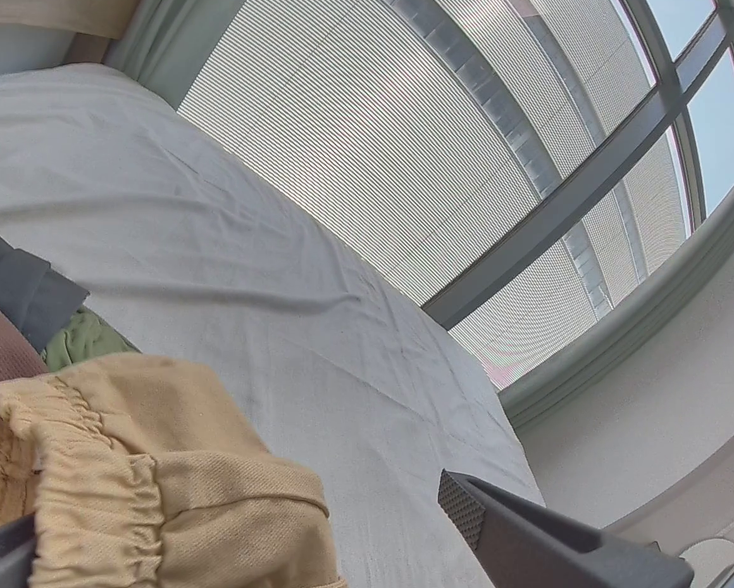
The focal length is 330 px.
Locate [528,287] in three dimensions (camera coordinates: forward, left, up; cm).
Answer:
(154.4, -76.9, 3.7)

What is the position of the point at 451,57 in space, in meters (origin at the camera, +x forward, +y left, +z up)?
(1.025, -0.331, 0.808)

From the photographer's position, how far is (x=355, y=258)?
1.11 metres

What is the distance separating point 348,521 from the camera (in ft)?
1.05

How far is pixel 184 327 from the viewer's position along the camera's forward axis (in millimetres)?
316

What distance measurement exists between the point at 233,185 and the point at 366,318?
17.67 inches

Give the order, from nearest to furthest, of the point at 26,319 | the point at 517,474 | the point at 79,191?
the point at 26,319 → the point at 79,191 → the point at 517,474

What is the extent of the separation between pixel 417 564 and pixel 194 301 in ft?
1.46

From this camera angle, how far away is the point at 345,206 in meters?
1.24

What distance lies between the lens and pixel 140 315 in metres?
0.28

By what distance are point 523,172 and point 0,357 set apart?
1602mm

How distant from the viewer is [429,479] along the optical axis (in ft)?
1.68

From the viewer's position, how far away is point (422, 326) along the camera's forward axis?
1.18 meters

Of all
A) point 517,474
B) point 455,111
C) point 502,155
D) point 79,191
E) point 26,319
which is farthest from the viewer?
point 502,155

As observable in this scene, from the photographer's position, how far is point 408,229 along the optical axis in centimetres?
136.3

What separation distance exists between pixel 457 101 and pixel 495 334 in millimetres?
1080

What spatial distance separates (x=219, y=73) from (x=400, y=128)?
2.081 ft

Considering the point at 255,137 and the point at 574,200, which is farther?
the point at 574,200

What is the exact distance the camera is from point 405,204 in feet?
4.26

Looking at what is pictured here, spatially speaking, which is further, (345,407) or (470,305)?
(470,305)

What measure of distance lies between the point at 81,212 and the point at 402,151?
3.562 ft

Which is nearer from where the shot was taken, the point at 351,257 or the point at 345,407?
the point at 345,407

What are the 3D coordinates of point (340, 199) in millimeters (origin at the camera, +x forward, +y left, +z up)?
(1215, 92, 354)
